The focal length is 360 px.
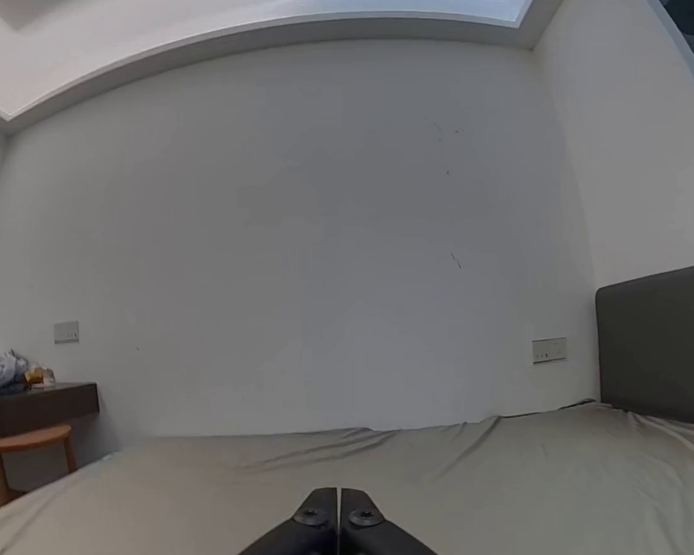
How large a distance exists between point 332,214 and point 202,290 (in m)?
0.609

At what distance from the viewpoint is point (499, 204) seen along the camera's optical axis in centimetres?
146.5

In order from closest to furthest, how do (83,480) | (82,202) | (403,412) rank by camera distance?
1. (83,480)
2. (403,412)
3. (82,202)

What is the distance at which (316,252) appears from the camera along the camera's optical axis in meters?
1.422

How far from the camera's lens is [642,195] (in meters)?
1.065

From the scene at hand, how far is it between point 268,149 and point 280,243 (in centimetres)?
44.5

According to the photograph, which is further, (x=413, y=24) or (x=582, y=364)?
(x=413, y=24)

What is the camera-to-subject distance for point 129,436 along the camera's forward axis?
1.289m

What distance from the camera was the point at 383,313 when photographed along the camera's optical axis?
137.9cm

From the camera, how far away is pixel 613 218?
1.250m

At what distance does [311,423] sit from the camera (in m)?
1.303

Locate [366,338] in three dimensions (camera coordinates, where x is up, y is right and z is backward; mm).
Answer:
(-234, 77, -1361)

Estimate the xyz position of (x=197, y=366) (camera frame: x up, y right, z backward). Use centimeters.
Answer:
(-34.7, -60.3, -134.2)

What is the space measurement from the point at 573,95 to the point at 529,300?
3.406 ft

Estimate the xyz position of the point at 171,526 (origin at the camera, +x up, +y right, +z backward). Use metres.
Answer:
(-0.495, -0.364, -0.554)

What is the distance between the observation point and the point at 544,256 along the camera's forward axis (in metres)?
1.423

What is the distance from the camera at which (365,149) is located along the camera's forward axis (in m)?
1.507

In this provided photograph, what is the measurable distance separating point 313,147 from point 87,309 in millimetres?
1253

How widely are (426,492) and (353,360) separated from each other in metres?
0.681

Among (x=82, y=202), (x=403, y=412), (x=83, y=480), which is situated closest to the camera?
(x=83, y=480)

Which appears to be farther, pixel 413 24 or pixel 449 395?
pixel 413 24

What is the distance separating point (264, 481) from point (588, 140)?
1.848 meters

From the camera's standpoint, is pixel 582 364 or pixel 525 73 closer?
pixel 582 364
